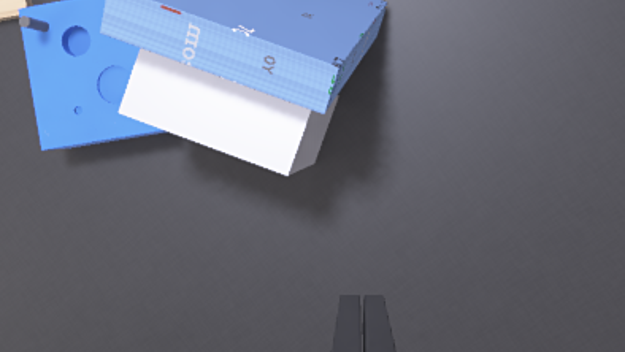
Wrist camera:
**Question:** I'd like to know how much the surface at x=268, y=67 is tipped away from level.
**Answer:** 21 degrees

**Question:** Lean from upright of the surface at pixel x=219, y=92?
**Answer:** 90 degrees

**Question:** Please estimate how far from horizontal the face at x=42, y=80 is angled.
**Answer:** 0 degrees

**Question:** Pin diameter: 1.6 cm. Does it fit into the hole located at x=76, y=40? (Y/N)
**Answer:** Y

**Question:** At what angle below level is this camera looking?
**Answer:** 82 degrees

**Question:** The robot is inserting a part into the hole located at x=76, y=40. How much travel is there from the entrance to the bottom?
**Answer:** 1.2 cm

